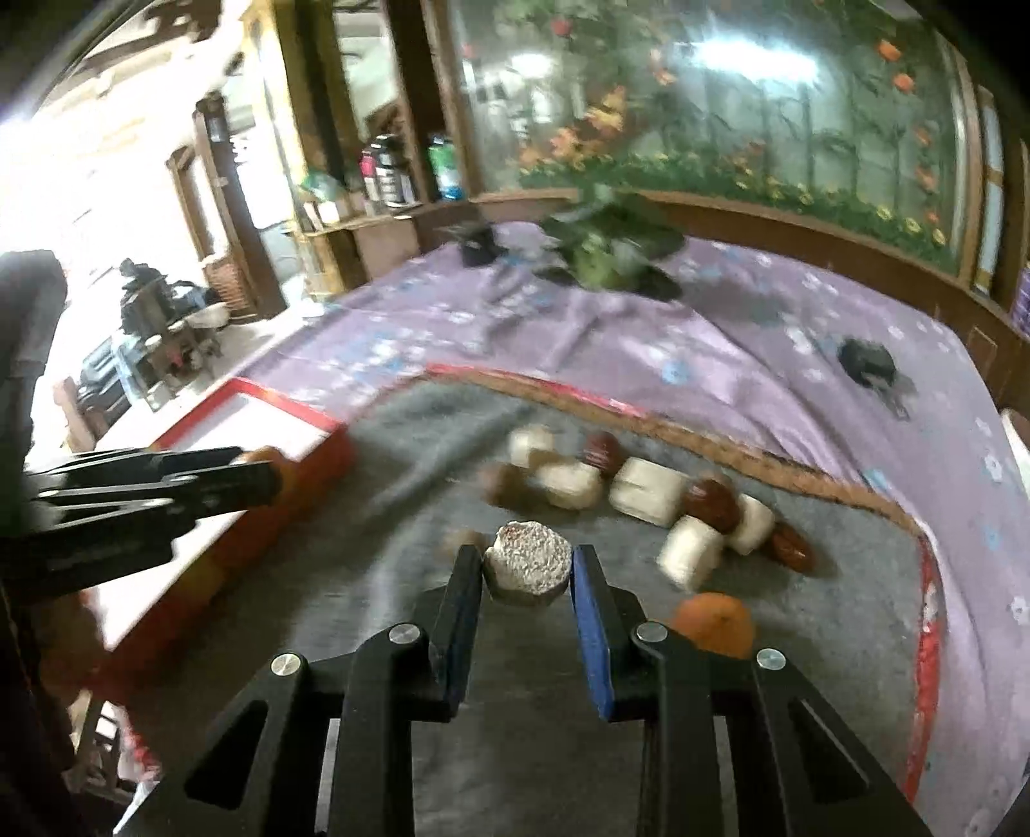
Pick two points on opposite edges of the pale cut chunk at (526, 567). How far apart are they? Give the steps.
Physical size ≈ 2.7 cm
Endpoints: (525, 605), (529, 521)
Size in pixels = √((529 - 525)² + (605 - 521)²) = 84 px
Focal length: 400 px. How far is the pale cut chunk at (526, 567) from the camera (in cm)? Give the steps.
Distance from the camera = focal length × physical size / size in pixels = 400 × 2.7 / 84 = 12.9 cm
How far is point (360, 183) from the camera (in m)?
1.60
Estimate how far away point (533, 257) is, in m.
0.51
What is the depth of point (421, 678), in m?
0.07
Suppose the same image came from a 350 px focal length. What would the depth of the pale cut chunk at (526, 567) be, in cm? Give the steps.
Distance from the camera = focal length × physical size / size in pixels = 350 × 2.7 / 84 = 11.3 cm
